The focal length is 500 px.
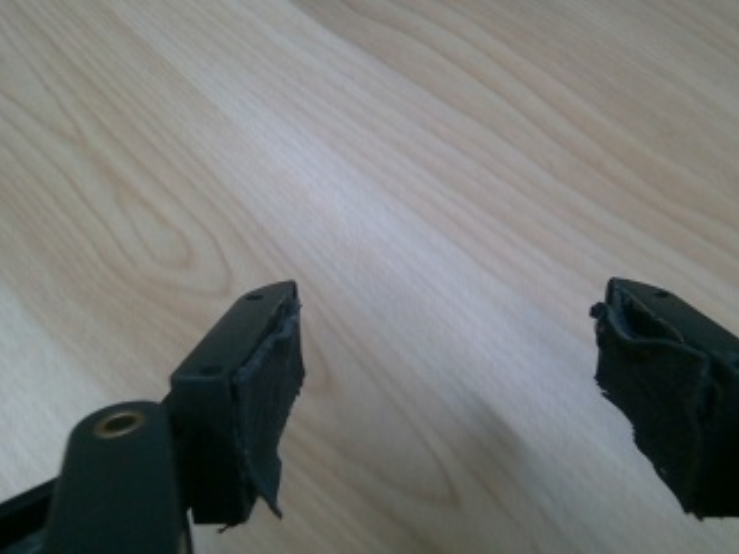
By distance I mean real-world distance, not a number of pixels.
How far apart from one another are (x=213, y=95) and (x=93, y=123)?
0.117ft

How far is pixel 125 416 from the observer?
0.067m

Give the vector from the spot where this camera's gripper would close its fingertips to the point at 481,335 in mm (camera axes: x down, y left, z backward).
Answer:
(9, -12, -22)

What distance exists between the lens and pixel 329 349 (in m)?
0.128

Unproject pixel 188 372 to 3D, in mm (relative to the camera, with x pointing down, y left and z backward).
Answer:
(13, 24, -68)

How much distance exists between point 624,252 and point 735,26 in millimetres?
146

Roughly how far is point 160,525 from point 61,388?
8.6 cm

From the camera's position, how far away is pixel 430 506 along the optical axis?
0.370 ft

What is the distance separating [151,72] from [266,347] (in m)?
0.130

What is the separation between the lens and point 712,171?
0.168 metres

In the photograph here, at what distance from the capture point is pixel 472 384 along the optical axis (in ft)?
0.415

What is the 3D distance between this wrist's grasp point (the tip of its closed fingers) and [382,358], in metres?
0.027

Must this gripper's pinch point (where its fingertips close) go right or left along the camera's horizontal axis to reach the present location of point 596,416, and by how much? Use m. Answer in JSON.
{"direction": "right", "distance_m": 0.041}

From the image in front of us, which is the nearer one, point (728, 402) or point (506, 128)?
point (728, 402)

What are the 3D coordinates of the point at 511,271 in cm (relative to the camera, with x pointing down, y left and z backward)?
(-0.2, -4.1, -14.3)

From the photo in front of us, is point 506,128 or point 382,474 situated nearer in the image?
point 382,474

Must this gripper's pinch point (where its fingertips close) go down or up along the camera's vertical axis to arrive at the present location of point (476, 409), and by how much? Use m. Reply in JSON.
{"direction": "down", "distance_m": 0.027}

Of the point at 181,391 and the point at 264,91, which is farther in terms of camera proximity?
the point at 264,91

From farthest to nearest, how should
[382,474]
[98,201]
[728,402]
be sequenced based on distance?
[98,201] > [382,474] > [728,402]

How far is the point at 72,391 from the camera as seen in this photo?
0.120m

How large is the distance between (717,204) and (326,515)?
0.157m

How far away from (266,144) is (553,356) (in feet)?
0.345

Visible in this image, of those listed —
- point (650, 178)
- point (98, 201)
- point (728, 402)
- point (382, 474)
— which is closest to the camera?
point (728, 402)

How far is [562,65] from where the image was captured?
0.186 metres

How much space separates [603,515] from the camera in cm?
11.4

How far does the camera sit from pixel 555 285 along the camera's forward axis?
14.2 cm

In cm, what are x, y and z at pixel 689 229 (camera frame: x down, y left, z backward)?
(-1.5, -10.4, -15.5)
